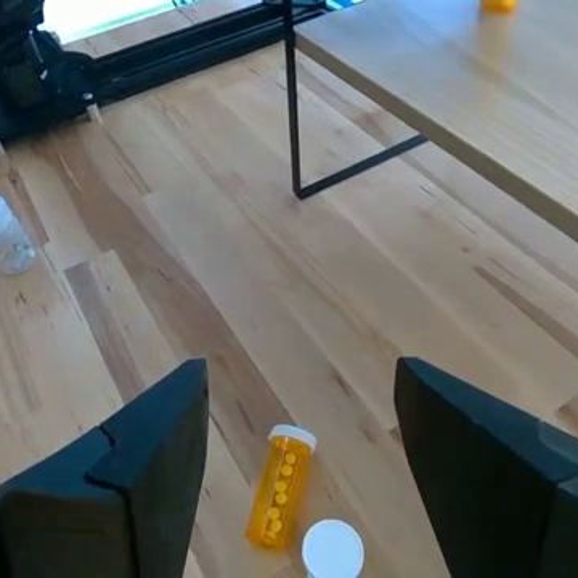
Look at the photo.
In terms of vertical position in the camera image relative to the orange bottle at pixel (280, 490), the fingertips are further up.
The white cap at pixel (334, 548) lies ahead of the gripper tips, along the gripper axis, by 74 mm.
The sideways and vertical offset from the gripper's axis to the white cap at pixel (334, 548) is 21 mm right and 126 mm down.
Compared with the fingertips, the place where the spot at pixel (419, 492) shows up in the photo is lower.
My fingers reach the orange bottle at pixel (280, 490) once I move 1 mm left, 150 mm down and 136 mm forward.
